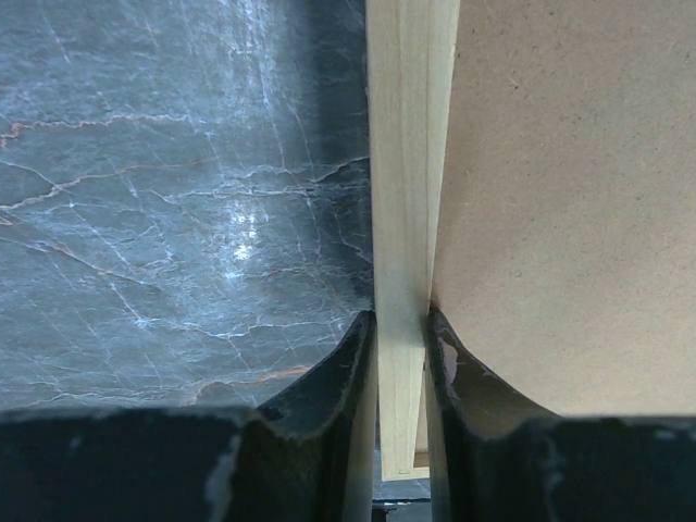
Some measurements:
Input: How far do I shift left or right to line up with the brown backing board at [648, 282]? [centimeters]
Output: 7.8 to the right
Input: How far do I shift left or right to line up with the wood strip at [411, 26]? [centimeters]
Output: 0.3 to the right
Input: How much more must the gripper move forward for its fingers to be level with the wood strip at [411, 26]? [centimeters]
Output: 1.1
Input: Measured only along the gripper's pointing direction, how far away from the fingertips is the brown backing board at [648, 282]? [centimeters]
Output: 0.8
